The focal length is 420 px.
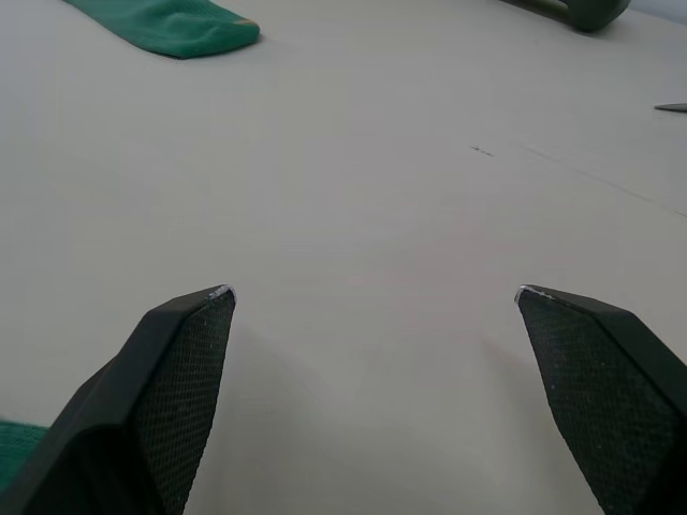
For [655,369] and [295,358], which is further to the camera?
[295,358]

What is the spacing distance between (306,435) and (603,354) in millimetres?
62

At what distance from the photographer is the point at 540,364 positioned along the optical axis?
0.304ft

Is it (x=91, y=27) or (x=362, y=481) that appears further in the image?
(x=91, y=27)

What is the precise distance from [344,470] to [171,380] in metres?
0.045

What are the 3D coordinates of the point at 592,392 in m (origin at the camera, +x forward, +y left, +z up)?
(0.073, -0.043, -0.024)

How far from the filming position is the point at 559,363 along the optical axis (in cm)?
8.4

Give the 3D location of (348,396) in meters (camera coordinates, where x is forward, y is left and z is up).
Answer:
(0.103, -0.001, -0.034)

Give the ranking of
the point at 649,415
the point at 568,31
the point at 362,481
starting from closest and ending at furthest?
1. the point at 649,415
2. the point at 362,481
3. the point at 568,31

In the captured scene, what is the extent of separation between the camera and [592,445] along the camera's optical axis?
2.85 inches

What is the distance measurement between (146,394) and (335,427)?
5.0 centimetres

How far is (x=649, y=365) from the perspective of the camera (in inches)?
2.44

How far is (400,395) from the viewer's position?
0.105 m

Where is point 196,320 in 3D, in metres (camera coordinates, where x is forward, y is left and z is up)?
(0.076, 0.026, -0.012)

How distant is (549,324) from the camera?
0.291 feet

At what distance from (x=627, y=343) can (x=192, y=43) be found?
25.5 centimetres

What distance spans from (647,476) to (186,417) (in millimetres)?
71

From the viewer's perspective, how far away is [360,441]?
0.315ft

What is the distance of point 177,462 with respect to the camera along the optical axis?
2.67 inches

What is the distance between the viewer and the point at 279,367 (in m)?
0.104

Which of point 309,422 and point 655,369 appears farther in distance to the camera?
point 309,422

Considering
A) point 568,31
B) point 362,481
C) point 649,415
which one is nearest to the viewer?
point 649,415
